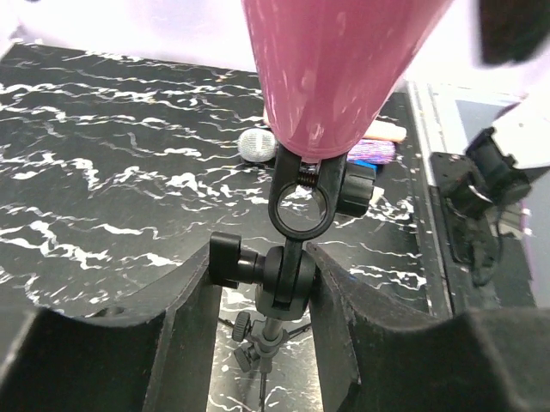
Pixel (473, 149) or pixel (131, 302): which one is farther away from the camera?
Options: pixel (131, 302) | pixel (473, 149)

pixel (473, 149)

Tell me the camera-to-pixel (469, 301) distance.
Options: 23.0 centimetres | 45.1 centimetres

45.1 centimetres

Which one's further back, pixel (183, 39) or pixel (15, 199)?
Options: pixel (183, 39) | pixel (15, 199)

pixel (183, 39)

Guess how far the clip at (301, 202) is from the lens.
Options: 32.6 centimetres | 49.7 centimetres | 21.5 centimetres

49.7 centimetres

